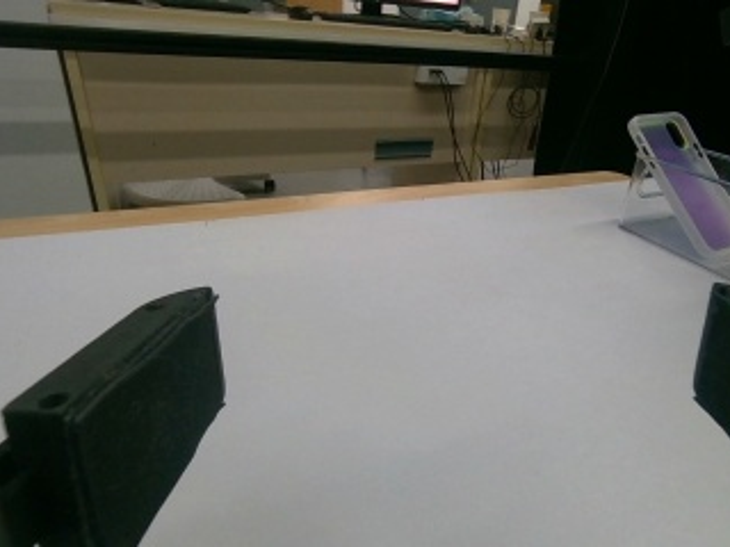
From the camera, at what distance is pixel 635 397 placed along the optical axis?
0.810 ft

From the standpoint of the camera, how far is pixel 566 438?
221mm

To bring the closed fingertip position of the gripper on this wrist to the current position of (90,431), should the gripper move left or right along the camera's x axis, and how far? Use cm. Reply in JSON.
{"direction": "left", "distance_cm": 5.2}

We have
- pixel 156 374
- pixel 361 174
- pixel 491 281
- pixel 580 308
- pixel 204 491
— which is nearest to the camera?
pixel 156 374

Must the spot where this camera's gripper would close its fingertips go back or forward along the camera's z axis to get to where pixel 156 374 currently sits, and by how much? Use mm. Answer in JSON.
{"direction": "back", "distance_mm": 38}

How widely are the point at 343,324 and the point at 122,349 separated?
0.744 ft

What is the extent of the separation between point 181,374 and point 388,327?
0.725 ft

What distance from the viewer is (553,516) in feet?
0.609

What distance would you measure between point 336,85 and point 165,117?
472 millimetres

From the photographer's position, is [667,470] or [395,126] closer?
[667,470]

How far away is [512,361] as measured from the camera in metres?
0.271

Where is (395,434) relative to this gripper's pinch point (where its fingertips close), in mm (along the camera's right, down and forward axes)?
(-5, 65, 110)

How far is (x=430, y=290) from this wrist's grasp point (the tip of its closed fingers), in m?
0.228

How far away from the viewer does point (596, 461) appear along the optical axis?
0.210 m

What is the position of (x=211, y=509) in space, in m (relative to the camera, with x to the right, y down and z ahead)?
(-0.056, 0.087, 0.187)

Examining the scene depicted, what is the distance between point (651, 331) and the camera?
302mm

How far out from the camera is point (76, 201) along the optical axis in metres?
1.312

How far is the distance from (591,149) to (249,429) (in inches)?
52.92

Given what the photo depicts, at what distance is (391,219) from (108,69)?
1.093 meters

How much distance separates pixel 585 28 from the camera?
4.085 ft

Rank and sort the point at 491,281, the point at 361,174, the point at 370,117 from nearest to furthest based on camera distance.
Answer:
1. the point at 491,281
2. the point at 370,117
3. the point at 361,174

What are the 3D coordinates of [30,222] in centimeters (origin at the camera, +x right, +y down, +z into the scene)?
(-28.7, -4.4, 45.1)

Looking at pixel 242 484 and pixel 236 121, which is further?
pixel 236 121

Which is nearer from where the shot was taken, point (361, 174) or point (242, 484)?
point (242, 484)

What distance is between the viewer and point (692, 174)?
16.29 inches

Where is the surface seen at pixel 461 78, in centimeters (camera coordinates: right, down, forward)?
(31.2, -62.5, 156.3)

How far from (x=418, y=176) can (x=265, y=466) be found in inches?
62.22
